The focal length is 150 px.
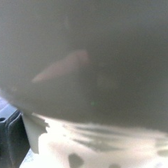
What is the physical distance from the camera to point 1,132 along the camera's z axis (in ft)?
0.23

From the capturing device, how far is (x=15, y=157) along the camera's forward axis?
0.241 feet

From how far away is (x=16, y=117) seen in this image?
7.5 centimetres

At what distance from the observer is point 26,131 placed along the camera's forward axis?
8.0 cm

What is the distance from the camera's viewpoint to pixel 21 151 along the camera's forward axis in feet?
0.25

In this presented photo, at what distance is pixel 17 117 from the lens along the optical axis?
0.07 meters

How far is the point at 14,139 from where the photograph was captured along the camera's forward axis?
0.237 ft

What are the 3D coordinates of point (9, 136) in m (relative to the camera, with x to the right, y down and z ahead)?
(-0.033, 0.023, 0.070)

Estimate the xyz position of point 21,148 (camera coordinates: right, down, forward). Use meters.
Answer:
(-0.031, 0.032, 0.077)

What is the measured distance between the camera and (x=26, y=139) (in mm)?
81

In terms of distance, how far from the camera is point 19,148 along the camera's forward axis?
0.248ft
